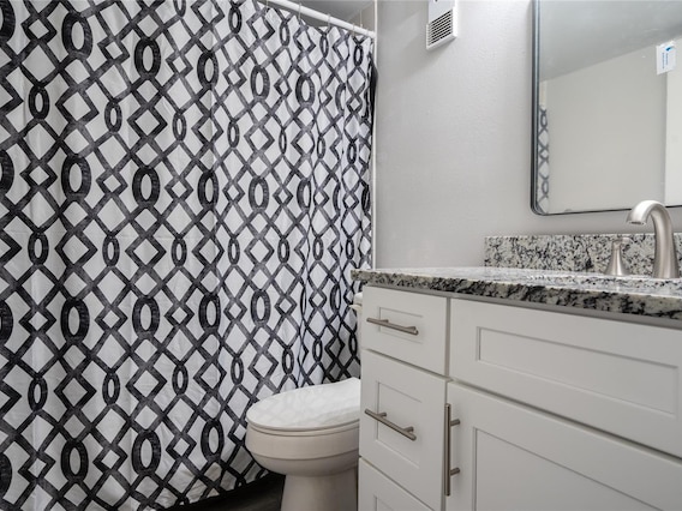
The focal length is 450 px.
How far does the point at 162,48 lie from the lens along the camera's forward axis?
1565 millimetres

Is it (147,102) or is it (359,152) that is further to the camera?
(359,152)

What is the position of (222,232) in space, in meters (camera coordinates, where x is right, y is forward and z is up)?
(-0.44, 1.67, 0.09)

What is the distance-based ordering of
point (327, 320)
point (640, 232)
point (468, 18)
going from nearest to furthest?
1. point (640, 232)
2. point (468, 18)
3. point (327, 320)

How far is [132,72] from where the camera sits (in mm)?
1528

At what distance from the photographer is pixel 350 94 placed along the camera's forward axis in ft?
6.61

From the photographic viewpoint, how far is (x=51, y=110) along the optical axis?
141cm

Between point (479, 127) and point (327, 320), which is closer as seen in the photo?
point (479, 127)

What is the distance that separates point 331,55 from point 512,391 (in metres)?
1.66

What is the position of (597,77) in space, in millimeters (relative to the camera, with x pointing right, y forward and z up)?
(726, 1240, 504)

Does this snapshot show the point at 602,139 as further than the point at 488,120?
No

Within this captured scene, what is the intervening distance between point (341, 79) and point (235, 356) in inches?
49.8

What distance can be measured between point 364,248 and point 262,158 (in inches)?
24.3

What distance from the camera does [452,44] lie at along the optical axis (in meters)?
1.69

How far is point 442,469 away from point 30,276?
51.4 inches

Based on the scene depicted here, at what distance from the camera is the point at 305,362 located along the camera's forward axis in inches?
74.4

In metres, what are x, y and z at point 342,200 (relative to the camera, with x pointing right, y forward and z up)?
(0.01, 2.00, 0.25)

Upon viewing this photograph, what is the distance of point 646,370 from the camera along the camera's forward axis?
0.58m

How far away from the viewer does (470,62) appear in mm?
1609

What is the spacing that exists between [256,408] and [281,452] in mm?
205

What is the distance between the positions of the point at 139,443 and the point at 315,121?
1.39m

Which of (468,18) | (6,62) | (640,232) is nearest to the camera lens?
(640,232)

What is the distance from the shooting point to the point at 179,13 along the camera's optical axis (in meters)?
1.59
